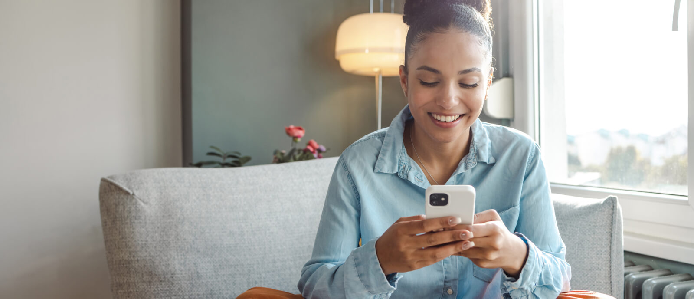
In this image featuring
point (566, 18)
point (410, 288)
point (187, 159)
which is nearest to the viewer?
point (410, 288)

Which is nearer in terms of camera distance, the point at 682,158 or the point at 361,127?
the point at 682,158

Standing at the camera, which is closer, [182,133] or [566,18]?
[566,18]

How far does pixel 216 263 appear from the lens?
1.07m

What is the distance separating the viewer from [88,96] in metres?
1.95

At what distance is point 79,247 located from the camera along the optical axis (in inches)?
75.1

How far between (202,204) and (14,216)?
118 cm

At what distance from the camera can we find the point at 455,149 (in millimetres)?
831

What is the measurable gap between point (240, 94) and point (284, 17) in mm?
441

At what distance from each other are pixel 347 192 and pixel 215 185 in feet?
1.44

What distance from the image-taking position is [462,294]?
2.77 ft

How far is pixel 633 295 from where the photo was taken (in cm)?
110

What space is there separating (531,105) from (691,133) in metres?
0.43

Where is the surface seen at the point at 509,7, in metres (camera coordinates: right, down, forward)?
(0.36, -0.31, 1.03)

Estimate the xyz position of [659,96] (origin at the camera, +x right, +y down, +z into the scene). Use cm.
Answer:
(78, -13, 118)

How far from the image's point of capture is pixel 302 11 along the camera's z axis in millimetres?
2295

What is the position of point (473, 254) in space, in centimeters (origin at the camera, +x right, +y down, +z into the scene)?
(17, 14, 65)

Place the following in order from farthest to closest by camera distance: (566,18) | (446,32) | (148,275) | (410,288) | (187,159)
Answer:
(187,159)
(566,18)
(148,275)
(410,288)
(446,32)

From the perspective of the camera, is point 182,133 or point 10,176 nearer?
point 10,176

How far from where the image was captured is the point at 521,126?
4.64 ft

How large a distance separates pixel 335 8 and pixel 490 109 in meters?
1.29

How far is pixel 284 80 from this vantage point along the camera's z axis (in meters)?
2.26

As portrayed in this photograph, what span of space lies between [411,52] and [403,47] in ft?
0.25
